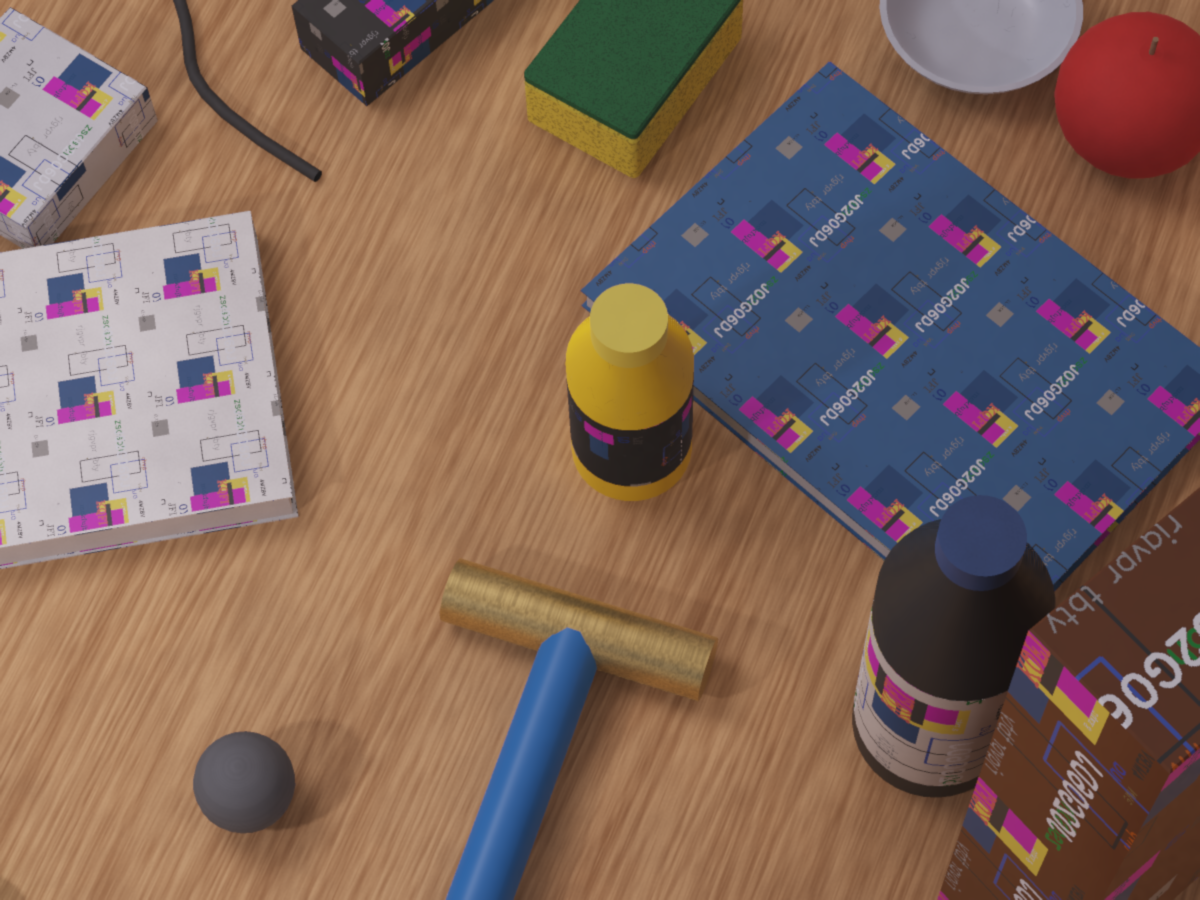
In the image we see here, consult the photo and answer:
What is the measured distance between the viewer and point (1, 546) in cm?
110.1

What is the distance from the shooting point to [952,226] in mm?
1163

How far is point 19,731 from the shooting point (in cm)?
108.9

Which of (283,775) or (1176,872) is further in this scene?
(283,775)

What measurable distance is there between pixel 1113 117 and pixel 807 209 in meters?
0.14

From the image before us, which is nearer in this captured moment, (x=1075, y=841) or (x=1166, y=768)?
(x=1166, y=768)

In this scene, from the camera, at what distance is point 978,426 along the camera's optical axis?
3.681ft

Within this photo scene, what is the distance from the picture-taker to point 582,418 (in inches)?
42.30

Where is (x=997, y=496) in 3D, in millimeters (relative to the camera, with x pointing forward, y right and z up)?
(1108, 164, -19)

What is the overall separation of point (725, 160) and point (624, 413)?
0.17 m

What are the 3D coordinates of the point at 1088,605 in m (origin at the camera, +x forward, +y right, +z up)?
(0.778, 0.141, -0.045)

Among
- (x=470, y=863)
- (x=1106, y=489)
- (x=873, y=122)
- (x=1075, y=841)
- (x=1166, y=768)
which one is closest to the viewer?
(x=1166, y=768)

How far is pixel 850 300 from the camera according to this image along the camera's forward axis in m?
1.15

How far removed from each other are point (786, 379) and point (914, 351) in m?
0.06

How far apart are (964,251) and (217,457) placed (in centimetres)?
33.0

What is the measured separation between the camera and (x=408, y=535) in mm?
1122

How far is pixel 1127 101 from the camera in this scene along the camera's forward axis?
113.4cm

